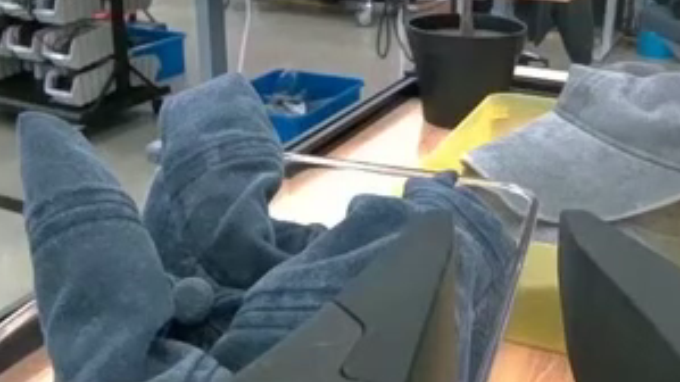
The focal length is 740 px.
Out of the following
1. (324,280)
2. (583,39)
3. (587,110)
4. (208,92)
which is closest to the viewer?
(324,280)

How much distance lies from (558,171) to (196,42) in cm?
356.9

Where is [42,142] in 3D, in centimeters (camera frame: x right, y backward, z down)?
(-9.7, -25.7, -1.7)

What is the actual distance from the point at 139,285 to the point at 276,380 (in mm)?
184

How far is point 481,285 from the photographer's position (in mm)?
274

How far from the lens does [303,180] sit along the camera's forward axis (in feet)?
2.02

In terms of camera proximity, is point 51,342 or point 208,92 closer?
point 51,342

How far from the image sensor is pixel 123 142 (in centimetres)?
343.3

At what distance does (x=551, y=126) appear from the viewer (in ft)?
1.56

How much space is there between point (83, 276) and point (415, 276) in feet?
0.57

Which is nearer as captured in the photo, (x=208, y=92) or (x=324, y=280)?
(x=324, y=280)

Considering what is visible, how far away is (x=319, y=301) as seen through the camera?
230 millimetres

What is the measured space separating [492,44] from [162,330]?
1.724 feet

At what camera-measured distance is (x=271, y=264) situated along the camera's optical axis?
283mm

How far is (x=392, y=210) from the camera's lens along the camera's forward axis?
248 mm

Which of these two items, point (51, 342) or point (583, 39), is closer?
point (51, 342)

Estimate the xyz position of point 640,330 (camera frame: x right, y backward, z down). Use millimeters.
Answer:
(31, -73, 14)

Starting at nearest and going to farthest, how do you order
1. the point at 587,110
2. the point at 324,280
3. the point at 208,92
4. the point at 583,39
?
the point at 324,280, the point at 208,92, the point at 587,110, the point at 583,39

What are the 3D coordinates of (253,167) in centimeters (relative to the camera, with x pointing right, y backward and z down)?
(-3.4, -31.3, -1.1)

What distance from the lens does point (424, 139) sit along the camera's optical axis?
72.2 cm

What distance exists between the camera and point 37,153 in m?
0.25

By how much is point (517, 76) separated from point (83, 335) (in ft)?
2.31

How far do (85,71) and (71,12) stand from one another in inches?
11.63
